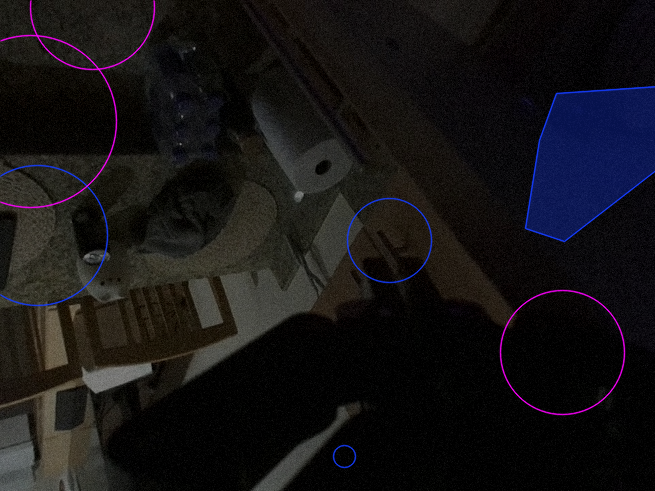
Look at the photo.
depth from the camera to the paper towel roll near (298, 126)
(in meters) 1.08 meters.
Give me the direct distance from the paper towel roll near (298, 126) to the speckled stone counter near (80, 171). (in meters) 0.46 meters.
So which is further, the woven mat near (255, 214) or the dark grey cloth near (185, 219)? The woven mat.
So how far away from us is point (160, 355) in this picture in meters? 1.50 meters.
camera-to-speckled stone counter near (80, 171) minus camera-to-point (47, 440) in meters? -1.76 meters.
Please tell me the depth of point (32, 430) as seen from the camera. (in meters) 3.07 meters.
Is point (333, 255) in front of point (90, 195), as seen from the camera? No.
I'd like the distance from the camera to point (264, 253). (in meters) 1.52 meters.
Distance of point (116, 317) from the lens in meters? 1.50 meters.
